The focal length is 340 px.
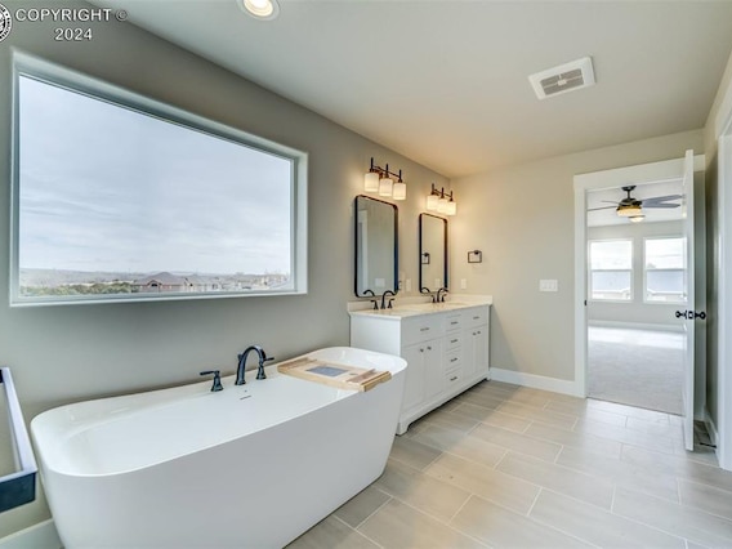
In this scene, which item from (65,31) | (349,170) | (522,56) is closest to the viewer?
(65,31)

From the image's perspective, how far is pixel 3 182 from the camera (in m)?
1.48

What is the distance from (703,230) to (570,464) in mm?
2237

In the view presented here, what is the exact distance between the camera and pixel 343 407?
5.46ft

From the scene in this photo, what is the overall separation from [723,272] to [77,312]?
11.9ft

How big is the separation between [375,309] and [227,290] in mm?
1340

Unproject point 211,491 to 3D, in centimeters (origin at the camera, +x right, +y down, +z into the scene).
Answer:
(-55, 77, 124)

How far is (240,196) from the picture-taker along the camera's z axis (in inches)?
92.6

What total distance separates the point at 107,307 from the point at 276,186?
1327 millimetres

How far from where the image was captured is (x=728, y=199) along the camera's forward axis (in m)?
2.04

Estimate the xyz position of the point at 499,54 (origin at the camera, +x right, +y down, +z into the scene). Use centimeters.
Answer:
(78, -127, 193)

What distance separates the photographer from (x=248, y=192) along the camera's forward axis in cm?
239

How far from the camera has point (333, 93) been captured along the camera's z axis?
2409 mm

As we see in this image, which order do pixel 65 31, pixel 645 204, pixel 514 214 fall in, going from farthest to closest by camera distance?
1. pixel 645 204
2. pixel 514 214
3. pixel 65 31

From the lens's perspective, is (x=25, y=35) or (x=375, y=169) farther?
(x=375, y=169)

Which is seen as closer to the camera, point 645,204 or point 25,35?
point 25,35

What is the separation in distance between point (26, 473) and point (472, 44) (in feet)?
7.79

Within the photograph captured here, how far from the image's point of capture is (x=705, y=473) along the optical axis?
202 centimetres

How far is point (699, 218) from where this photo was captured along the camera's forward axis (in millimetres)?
2718

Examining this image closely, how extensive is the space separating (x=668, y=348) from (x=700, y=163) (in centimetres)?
419

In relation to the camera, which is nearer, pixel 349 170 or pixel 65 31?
pixel 65 31

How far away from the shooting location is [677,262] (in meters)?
7.15

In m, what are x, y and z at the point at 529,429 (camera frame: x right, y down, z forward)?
(1.30, 1.23, 2.64)
